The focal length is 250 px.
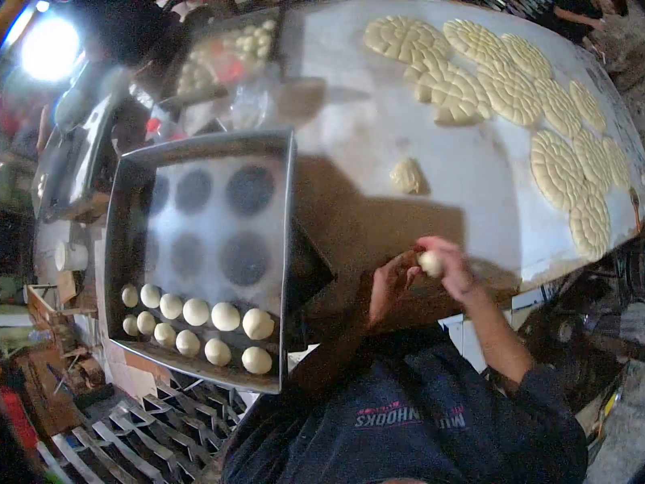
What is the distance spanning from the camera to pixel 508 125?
1.657 feet

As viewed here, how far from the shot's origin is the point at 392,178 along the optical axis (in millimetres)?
524

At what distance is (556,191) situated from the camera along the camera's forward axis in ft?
1.526

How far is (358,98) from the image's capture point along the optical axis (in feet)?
1.846

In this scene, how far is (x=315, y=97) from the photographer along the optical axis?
575mm

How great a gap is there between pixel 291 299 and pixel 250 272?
9.7 cm

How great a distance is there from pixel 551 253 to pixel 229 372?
32.11 inches

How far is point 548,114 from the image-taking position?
1.607 ft

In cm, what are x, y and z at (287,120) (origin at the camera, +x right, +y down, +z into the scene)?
(-9.2, -30.9, 57.5)

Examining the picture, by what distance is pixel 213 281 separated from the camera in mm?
391

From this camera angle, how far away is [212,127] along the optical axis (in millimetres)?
585

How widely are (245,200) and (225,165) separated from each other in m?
0.083

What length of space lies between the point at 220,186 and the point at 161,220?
152 millimetres

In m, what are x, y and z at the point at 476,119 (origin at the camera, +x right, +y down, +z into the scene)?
(0.413, -0.334, 0.515)

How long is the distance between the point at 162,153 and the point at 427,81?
689 millimetres

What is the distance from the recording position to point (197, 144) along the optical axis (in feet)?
1.374

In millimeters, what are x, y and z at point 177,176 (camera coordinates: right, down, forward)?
(-291, -128, 421)

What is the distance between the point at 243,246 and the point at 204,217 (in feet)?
0.325
